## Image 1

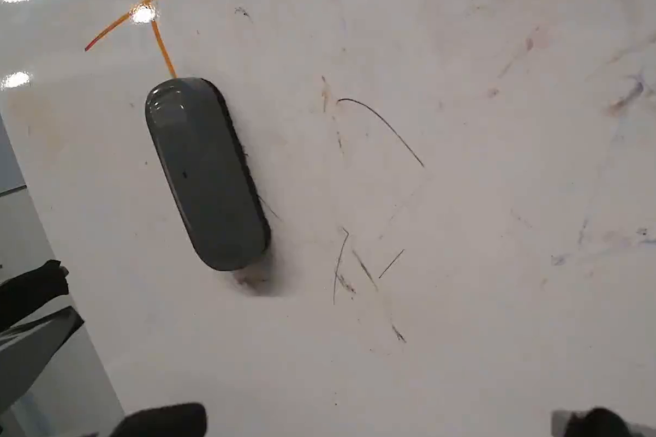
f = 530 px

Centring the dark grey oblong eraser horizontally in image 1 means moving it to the right.
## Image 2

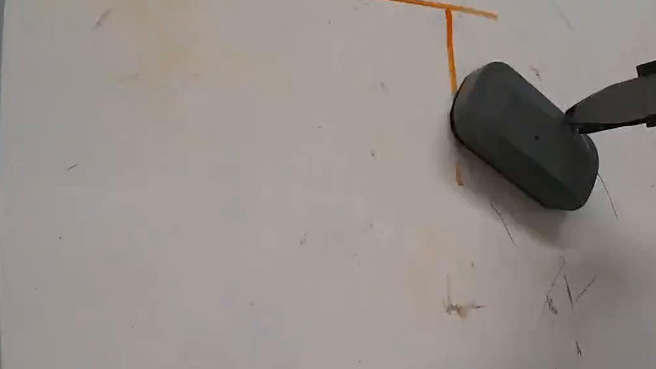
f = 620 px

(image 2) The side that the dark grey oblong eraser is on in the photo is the right.
